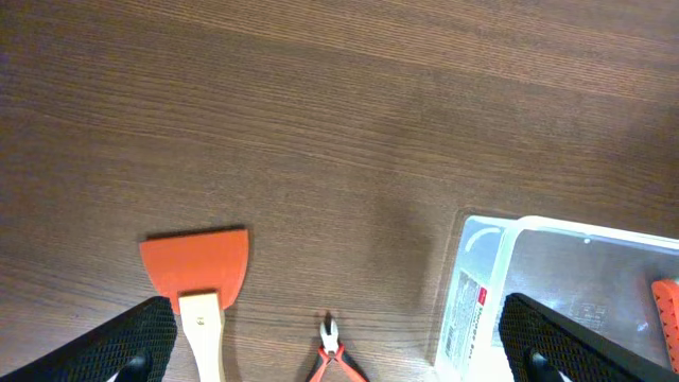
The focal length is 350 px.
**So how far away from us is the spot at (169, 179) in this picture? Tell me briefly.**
Along the camera's viewing axis, the spot at (169, 179) is 31.8 centimetres out.

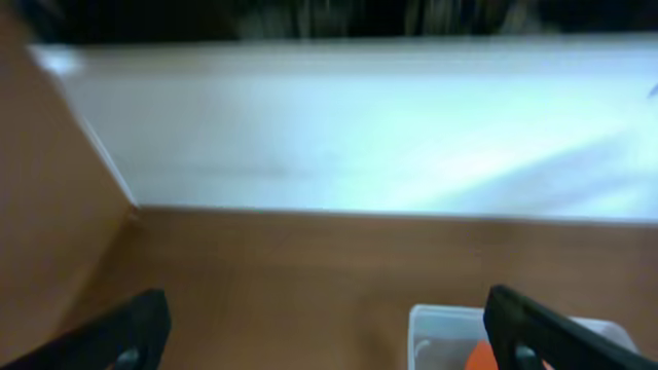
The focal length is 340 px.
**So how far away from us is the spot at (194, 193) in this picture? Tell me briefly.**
Along the camera's viewing axis, the spot at (194, 193) is 79.9 centimetres out.

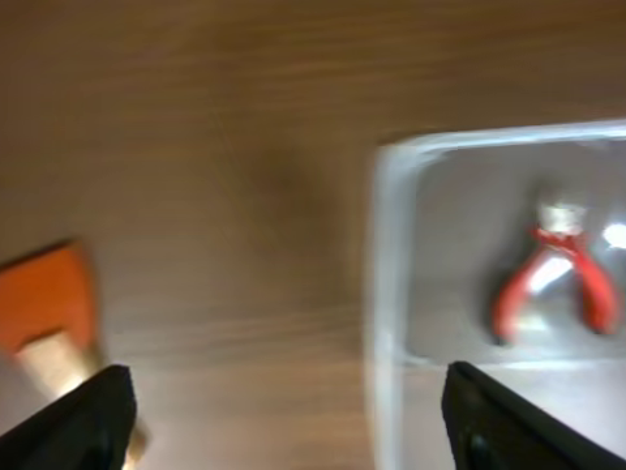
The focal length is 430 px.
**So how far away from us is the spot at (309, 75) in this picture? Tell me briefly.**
Along the camera's viewing axis, the spot at (309, 75) is 25.0 centimetres out.

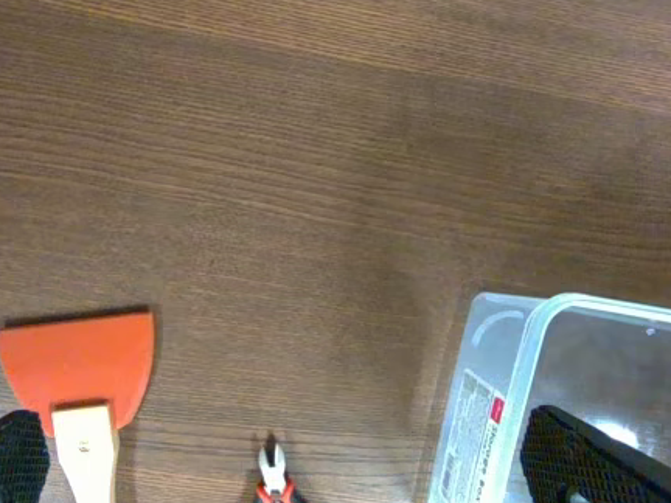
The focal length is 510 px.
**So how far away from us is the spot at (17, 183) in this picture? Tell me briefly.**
Along the camera's viewing axis, the spot at (17, 183) is 29.9 centimetres out.

